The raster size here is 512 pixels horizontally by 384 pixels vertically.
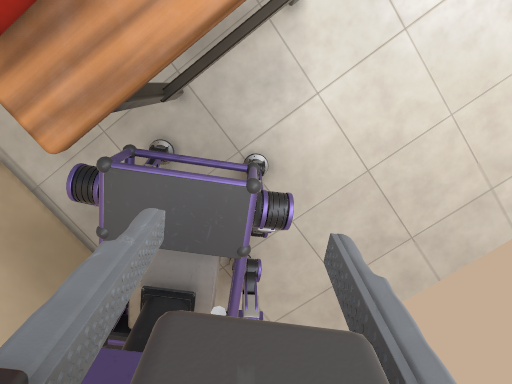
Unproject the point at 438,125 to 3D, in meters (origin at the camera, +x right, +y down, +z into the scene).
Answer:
(0.666, -0.243, 1.224)

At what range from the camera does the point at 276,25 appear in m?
1.117

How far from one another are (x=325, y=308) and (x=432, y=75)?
1011 mm

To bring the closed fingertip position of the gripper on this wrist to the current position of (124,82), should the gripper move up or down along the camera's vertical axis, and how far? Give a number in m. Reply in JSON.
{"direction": "up", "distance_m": 0.162}

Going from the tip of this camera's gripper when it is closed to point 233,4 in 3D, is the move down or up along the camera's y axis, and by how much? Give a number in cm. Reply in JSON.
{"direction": "up", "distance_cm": 25.1}

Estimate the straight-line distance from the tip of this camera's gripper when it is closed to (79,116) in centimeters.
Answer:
37.7

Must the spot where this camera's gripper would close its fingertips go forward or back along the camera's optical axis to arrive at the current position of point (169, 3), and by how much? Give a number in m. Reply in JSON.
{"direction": "forward", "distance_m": 0.235}

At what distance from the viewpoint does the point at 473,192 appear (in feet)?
4.283

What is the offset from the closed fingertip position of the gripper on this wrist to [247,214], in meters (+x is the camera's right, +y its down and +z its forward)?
(-0.013, 0.025, 0.537)

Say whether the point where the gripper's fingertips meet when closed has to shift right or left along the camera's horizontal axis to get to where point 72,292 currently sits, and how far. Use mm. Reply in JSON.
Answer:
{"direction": "left", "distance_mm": 47}

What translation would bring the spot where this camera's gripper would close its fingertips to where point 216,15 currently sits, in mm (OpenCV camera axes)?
(-44, -238, 243)

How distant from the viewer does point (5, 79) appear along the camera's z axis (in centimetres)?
42.7

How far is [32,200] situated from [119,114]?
18.52 inches

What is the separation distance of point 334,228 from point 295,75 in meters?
0.607

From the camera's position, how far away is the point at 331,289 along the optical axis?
1.435 metres

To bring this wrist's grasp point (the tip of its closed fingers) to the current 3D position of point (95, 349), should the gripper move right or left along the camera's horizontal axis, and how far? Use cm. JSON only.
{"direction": "left", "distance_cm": 4.0}

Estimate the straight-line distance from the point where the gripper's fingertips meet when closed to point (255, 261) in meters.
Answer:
0.937

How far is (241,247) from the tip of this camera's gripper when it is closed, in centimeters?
56.8

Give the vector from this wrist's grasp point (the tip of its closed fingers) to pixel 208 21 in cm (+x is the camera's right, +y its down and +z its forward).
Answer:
(-5.4, -23.2, 24.5)

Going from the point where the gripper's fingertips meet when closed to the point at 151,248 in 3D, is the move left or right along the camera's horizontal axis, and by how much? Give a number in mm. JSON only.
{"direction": "left", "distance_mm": 40}
